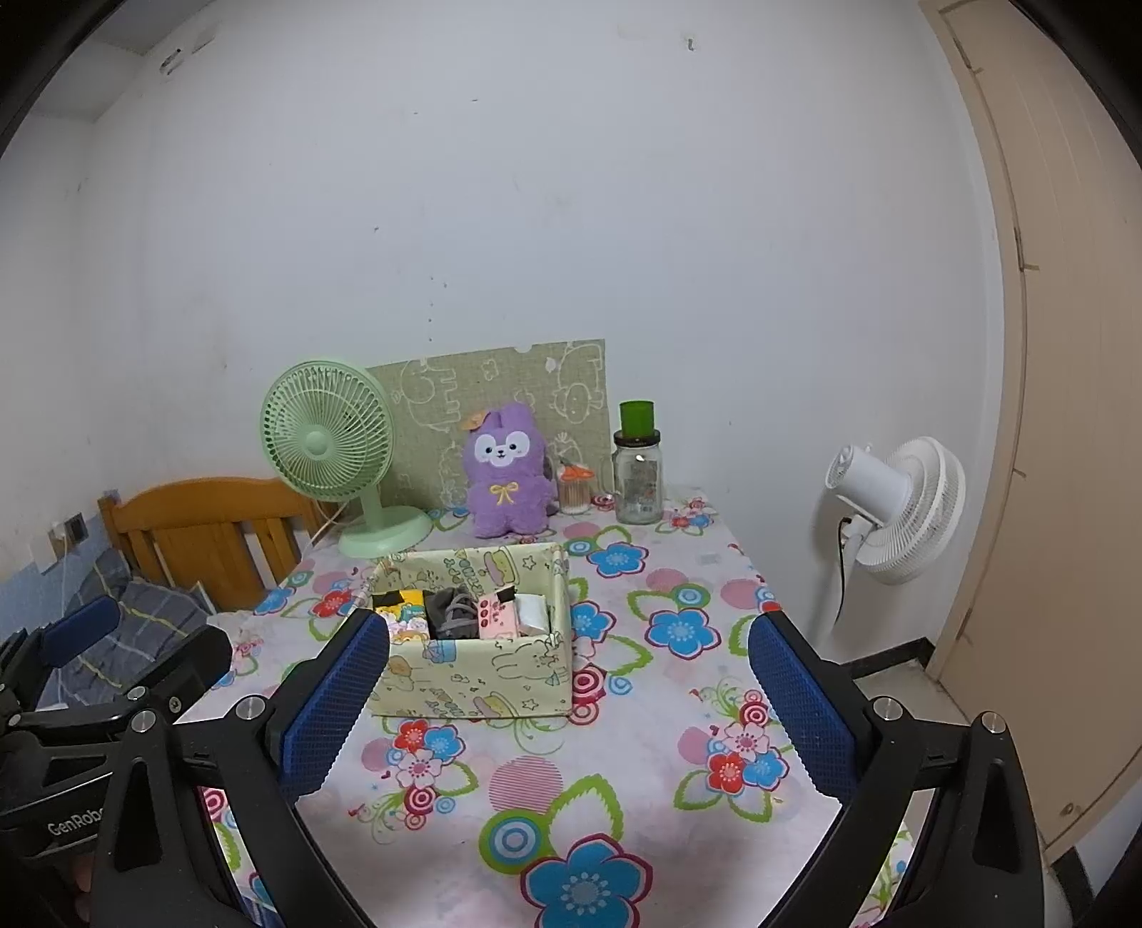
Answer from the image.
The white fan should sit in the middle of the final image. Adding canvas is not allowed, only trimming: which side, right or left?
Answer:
Left.
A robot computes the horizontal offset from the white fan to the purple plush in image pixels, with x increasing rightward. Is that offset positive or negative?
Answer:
Negative.
